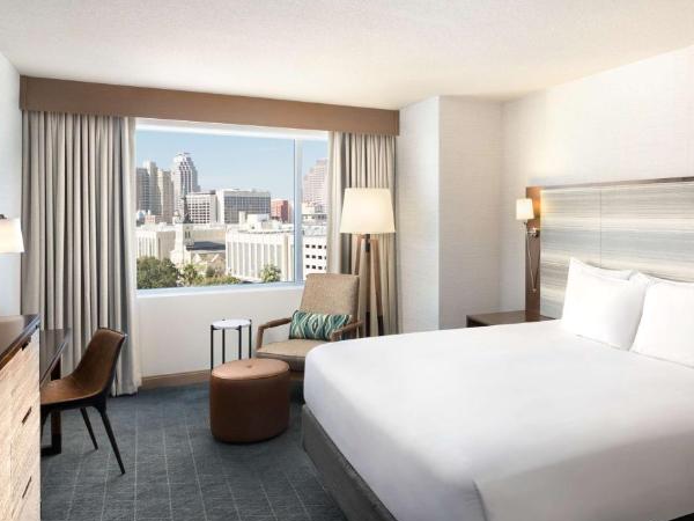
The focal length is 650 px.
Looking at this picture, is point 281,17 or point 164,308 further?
point 164,308

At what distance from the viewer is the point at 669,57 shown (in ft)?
12.3

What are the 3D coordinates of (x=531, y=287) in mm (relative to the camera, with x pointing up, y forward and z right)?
(-216, 5029, 1473)

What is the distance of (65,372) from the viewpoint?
529cm

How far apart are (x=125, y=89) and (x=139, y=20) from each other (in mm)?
1836

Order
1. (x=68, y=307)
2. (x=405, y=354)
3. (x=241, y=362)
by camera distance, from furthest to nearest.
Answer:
1. (x=68, y=307)
2. (x=241, y=362)
3. (x=405, y=354)

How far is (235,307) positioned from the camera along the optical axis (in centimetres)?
596

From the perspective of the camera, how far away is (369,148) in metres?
6.13

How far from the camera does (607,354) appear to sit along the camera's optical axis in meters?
3.20

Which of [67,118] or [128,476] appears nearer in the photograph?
[128,476]

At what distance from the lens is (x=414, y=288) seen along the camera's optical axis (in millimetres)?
5823

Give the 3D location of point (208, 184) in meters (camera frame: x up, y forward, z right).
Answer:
(0.67, 6.17, -1.22)

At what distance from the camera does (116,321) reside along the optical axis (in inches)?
214

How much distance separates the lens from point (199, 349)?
5.87 metres

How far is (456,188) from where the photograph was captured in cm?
538

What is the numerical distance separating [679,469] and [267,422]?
8.75 feet

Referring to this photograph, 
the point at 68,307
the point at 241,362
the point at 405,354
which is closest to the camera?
the point at 405,354

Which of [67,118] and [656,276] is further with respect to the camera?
[67,118]

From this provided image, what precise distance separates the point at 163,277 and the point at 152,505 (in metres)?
3.03

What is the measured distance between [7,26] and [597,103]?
355cm

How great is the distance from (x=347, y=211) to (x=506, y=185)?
4.47 feet

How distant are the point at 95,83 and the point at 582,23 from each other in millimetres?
3615

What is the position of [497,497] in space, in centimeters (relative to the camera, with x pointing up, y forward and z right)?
(-69, 182, 44)
